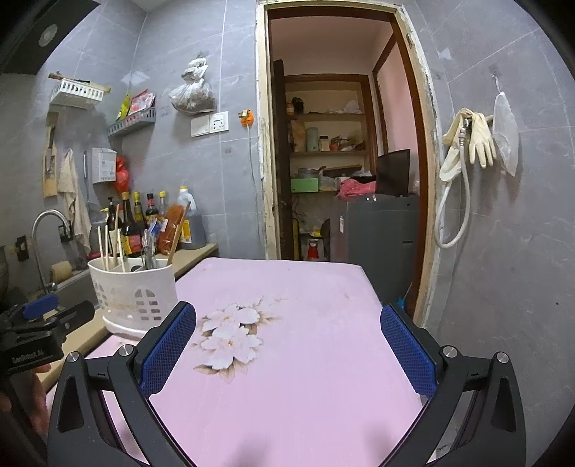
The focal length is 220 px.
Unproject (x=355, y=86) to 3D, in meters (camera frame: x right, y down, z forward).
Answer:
(0.704, -1.540, 1.751)

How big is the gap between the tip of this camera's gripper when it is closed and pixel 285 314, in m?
0.272

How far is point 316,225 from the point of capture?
2126 millimetres

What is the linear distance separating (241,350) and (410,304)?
1.047 metres

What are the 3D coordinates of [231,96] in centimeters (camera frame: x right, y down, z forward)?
(-22.1, -59.1, 75.0)

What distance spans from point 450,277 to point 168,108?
4.963 feet

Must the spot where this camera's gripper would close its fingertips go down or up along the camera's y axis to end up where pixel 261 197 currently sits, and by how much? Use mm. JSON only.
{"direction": "up", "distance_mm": 204}

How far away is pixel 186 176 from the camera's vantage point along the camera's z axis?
0.851 meters

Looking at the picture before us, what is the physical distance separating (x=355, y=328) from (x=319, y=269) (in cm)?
26.2

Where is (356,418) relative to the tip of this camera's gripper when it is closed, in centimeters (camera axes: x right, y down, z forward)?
(7.3, 14.9, 3.5)

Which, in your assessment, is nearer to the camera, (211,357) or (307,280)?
(211,357)

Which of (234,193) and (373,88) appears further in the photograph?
(373,88)

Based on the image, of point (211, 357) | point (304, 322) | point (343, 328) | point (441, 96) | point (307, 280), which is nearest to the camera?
point (211, 357)

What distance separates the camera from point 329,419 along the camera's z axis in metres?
0.170

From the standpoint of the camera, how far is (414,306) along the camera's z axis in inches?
37.80

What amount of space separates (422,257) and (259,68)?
1113mm

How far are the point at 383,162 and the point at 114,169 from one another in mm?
1681

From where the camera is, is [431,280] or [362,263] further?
[362,263]

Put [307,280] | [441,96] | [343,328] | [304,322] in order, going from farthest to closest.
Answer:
1. [441,96]
2. [307,280]
3. [304,322]
4. [343,328]

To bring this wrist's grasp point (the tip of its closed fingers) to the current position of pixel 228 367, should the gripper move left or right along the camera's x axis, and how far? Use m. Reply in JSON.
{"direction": "left", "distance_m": 0.076}

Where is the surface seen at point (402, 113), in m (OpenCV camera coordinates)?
(0.823, -0.890, 1.208)

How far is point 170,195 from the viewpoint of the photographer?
880 mm

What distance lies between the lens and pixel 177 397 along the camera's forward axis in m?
0.192

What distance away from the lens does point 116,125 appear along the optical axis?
709 millimetres

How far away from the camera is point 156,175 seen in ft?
2.836

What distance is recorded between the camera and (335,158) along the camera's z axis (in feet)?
6.505

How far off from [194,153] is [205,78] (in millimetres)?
361
